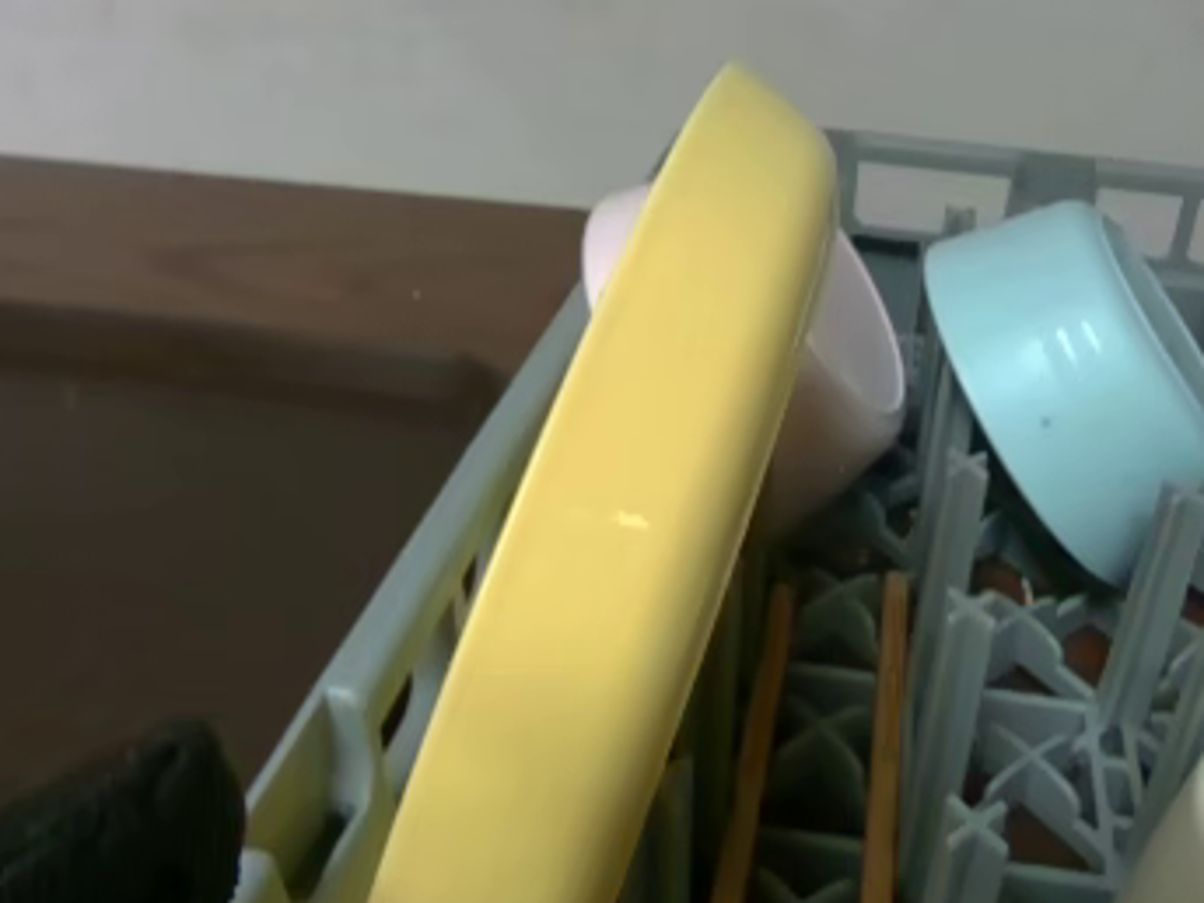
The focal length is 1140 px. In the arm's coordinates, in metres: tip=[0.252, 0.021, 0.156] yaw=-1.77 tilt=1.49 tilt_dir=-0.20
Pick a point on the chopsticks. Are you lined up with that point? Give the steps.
Chopsticks: pixel (876, 782)
Where the gripper would land if it went straight down: below the image
Error right in the image ≈ 0.029 m
Error up in the image ≈ 0.130 m
Image right, in the arm's axes = (cos(yaw), sin(yaw)) = (cos(-1.77), sin(-1.77)) = (-0.198, -0.980)
Image up, in the arm's axes = (-sin(yaw), cos(yaw)) = (0.980, -0.198)
Move = error right * image right + error up * image up = 0.029 * (-0.198, -0.980) + 0.130 * (0.980, -0.198) = (0.122, -0.054) m
New position = tip + move = (0.252, 0.021) + (0.122, -0.054) = (0.374, -0.033) m
Length of the move = sqrt(0.122^2 + (-0.054)^2) = 0.133 m
Lined up (within 0.02 m)? 0.133 >= 0.02, so no
